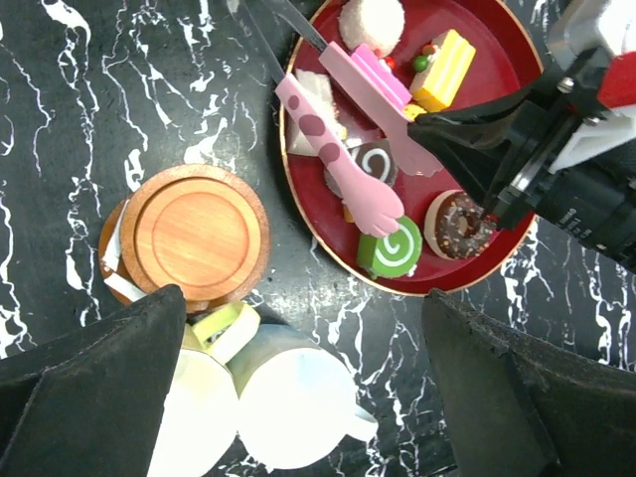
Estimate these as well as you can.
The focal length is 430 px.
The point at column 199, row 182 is 0.04 m above the table.
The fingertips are 0.22 m off the table.
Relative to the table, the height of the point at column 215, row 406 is 0.11 m.
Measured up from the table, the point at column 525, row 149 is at 0.20 m.
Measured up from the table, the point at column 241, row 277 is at 0.04 m.
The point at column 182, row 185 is 0.04 m above the table.
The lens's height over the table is 0.36 m.
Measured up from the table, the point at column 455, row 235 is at 0.03 m.
